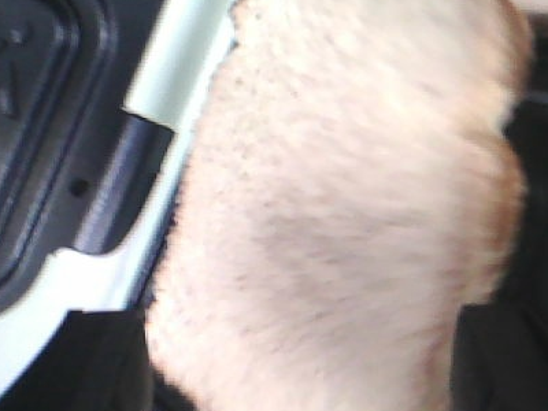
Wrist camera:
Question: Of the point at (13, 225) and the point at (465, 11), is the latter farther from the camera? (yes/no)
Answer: no

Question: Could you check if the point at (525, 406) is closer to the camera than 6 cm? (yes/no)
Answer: no

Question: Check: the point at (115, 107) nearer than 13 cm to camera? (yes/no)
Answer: no

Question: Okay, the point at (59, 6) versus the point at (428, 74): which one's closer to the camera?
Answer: the point at (428, 74)

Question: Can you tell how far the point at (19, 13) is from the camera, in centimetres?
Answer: about 21.2 cm

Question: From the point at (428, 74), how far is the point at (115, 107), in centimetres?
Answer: about 12.3 cm

